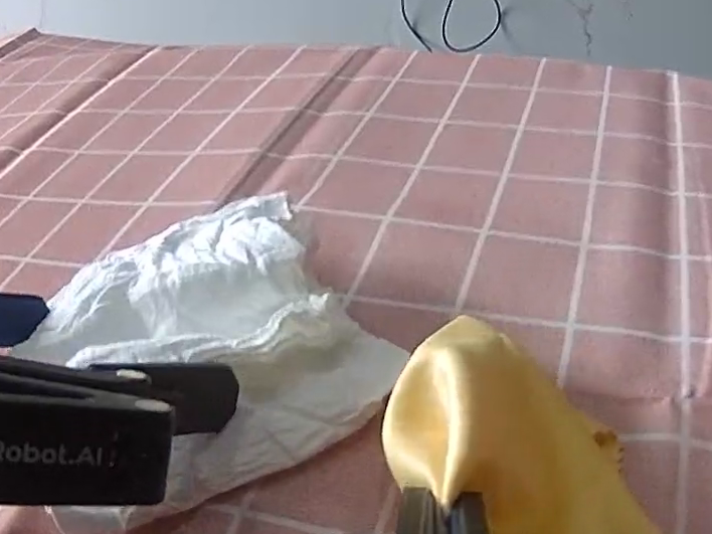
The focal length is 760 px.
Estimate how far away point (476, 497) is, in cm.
14.1
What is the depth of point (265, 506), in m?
0.19
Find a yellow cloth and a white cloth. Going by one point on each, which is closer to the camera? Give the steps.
Yellow cloth: pixel (488, 420), depth ~ 15.4 cm
White cloth: pixel (217, 310), depth ~ 21.4 cm
Comparison: 15.4 < 21.4
Answer: yellow cloth
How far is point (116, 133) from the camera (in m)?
0.37
